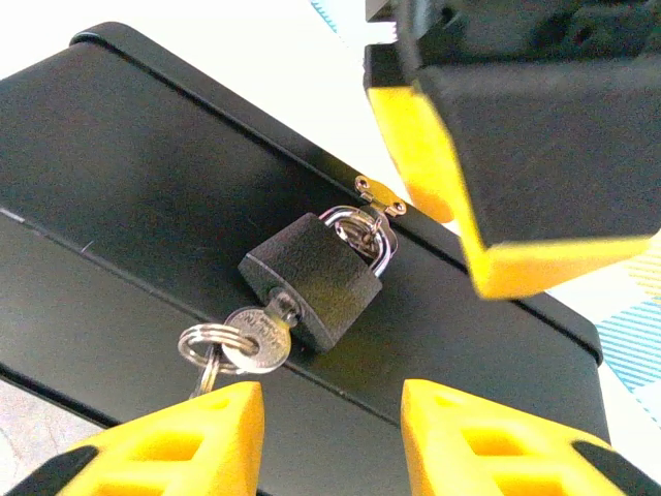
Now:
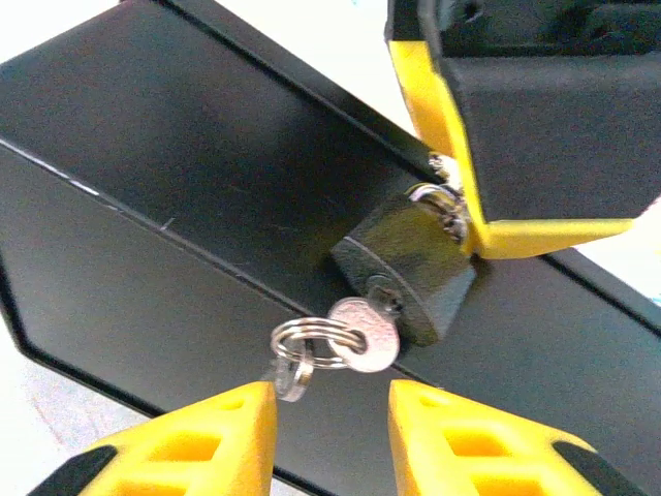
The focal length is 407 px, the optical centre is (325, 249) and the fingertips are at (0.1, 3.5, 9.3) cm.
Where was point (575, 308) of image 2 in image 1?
[492, 318]
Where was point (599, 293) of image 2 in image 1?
[519, 304]
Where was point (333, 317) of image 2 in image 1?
[229, 324]
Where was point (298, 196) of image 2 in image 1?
[221, 219]
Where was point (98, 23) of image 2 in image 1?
[45, 67]
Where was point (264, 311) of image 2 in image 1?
[177, 322]
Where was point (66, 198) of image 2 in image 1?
[2, 227]
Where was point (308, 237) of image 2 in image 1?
[221, 255]
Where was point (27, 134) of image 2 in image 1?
out of view
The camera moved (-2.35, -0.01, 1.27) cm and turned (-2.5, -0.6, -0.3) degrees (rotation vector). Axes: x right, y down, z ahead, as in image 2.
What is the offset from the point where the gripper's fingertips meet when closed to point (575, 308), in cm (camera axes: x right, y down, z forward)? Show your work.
Match in image 1: (492, 318)
Lens distortion: small
With the camera's turn undone = (492, 318) rotated by (2.5, 0.6, 0.3) degrees = (496, 301)
Disparity in x = 496 - 575 = -79 px
Pixels from centre = 496 - 325 = 171 px
Depth = (focal length * move right - pixels from centre * move ahead) / disparity = (407 * (-2.35) - 171 * 1.27) / (-79) = (-956.45 - 217.17) / (-79) = -1173.62 / (-79) = 14.9 cm
Right of the camera = (x - centre x) * depth / focal length = (575 - 325) * 14.9 / 407 = 9.2 cm
Down from the camera = (y - centre y) * depth / focal length = (308 - 249) * 14.9 / 407 = 2.2 cm
Offset = (right, down, depth) - fingertips = (9.2, 2.2, 14.9) - (0.1, 3.5, 9.3) = (9.1, -1.3, 5.6) cm
Between the fingers? no
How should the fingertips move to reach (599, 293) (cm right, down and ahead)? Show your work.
Match in image 1: (519, 304)
Lens distortion: small
With the camera's turn undone = (519, 304) rotated by (2.5, 0.6, 0.3) degrees = (523, 287)
Disparity in x = 523 - 599 = -76 px
Pixels from centre = 523 - 325 = 198 px
Depth = (focal length * move right - pixels from centre * move ahead) / disparity = (407 * (-2.35) - 198 * 1.27) / (-76) = (-956.45 - 251.46) / (-76) = -1207.91 / (-76) = 15.9 cm
Right of the camera = (x - centre x) * depth / focal length = (599 - 325) * 15.9 / 407 = 10.7 cm
Down from the camera = (y - centre y) * depth / focal length = (293 - 249) * 15.9 / 407 = 1.7 cm
Offset = (right, down, depth) - fingertips = (10.7, 1.7, 15.9) - (0.1, 3.5, 9.3) = (10.6, -1.8, 6.6) cm
Between the fingers? no
